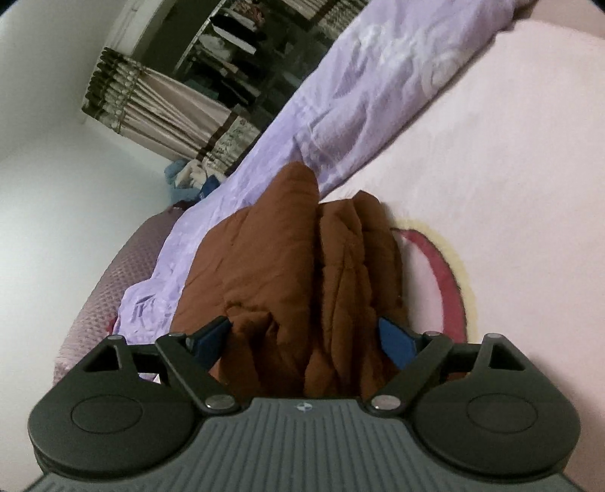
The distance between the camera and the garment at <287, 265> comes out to 14.9cm.
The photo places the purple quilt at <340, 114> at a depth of 37.5cm.
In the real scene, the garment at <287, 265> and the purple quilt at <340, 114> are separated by 31.3cm, point to point.
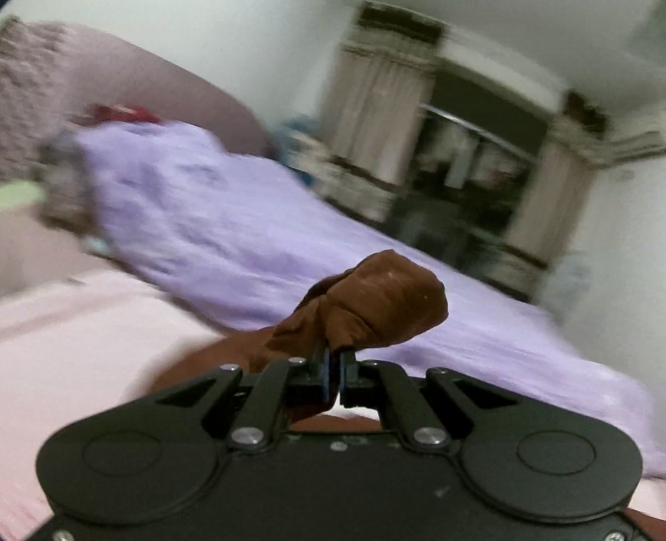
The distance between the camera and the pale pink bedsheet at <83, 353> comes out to 25.3cm.
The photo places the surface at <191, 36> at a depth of 115.0cm.
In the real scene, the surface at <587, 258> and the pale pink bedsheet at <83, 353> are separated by 291.3cm, point to point.
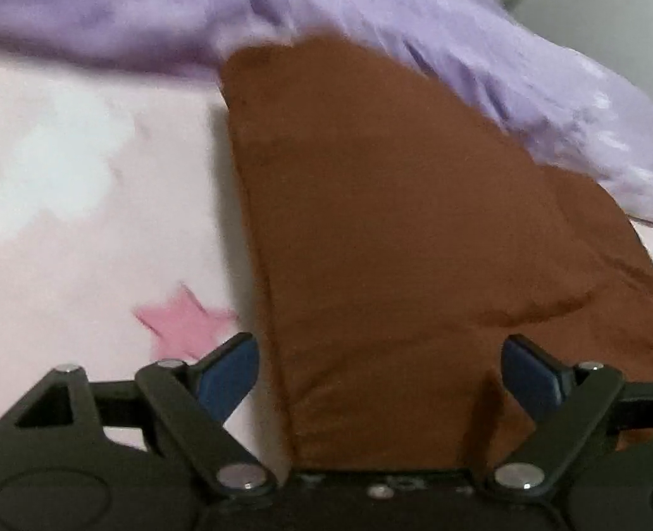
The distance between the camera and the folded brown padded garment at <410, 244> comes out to 19.4cm.
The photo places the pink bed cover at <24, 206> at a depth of 24.3cm.
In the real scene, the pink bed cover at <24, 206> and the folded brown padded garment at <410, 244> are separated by 22.9cm, point to point.
